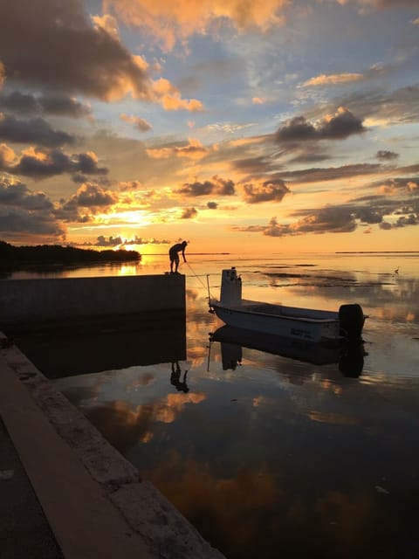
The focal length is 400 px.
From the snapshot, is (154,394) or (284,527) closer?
(284,527)

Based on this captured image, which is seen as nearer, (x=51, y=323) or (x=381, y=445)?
(x=381, y=445)

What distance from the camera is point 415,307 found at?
25156 mm

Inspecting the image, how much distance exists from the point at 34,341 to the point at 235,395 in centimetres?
960

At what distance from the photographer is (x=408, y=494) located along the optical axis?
5750 millimetres

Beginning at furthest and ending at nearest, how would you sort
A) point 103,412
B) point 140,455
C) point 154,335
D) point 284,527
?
point 154,335, point 103,412, point 140,455, point 284,527

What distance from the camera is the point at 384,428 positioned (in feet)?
26.4

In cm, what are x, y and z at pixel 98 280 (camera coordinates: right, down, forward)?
(-550, 6, 1984)

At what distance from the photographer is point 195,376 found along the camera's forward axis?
1170 centimetres

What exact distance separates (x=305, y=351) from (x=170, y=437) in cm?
897

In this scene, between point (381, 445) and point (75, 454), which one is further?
point (381, 445)

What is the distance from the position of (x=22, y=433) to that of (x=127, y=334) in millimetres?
12275

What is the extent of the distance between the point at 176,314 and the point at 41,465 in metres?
17.0

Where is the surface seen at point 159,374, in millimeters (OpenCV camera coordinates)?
(-1490, 2812, 11930)

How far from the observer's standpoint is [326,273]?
6025 centimetres

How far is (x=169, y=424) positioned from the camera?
8.12 m

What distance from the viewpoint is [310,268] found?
77812 mm

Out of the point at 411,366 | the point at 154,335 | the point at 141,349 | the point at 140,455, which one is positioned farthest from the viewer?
the point at 154,335

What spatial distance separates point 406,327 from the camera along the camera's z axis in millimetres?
19047

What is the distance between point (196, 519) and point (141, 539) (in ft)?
5.63

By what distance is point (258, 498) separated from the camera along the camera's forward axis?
5656 millimetres

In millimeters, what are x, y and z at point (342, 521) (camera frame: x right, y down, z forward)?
(1725, 3128, 5207)

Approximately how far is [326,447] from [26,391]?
222 inches
